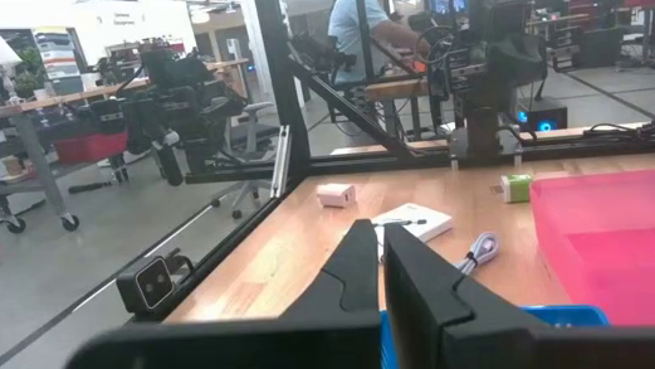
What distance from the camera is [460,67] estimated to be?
21.38 inches

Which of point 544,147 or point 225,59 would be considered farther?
point 225,59

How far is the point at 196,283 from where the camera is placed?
516 millimetres

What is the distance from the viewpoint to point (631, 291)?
282mm

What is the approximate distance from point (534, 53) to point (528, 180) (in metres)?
0.168

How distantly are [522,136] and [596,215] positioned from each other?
356 millimetres

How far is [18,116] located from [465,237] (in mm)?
3715

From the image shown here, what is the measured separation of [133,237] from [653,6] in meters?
4.974

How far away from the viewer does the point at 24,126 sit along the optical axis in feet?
10.559

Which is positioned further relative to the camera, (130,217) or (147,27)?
(147,27)

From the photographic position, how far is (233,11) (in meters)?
4.320

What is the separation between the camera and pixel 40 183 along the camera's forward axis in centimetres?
332.7

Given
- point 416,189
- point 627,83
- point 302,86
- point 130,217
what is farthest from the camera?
point 627,83

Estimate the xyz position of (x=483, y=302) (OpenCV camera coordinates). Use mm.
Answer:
(25, 19, 64)

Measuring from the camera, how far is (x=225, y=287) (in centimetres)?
49.1

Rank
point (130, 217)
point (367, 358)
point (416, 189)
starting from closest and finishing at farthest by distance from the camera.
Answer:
point (367, 358) < point (416, 189) < point (130, 217)

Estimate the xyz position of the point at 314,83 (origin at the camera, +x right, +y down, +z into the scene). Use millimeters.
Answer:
(-23, -194, 785)

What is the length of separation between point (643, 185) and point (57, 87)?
4.050 m

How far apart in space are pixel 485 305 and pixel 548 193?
43.9 centimetres

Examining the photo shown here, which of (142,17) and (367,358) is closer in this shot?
(367,358)

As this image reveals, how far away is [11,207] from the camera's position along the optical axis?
12.296 ft

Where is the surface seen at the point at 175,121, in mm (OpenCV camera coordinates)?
(-332, -138, 916)

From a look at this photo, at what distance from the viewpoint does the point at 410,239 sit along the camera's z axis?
0.291 feet
